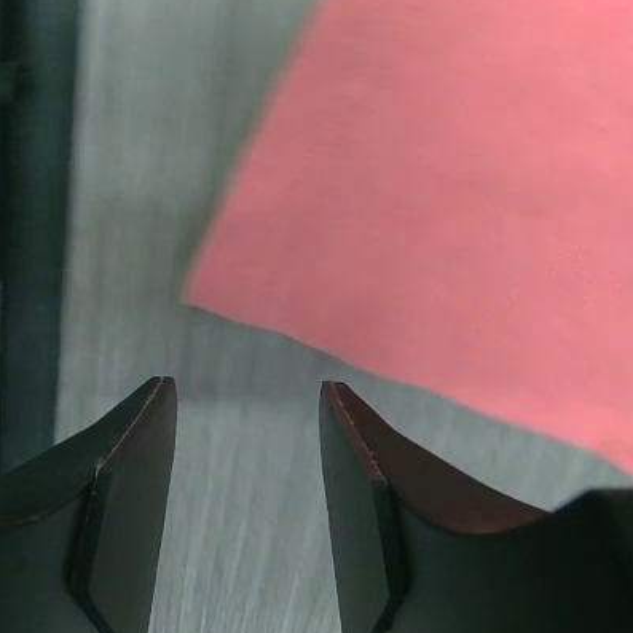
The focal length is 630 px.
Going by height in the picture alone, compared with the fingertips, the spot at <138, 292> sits higher.
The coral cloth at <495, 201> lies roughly 0.08 m from the fingertips.
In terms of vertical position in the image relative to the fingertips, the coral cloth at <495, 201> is further up.
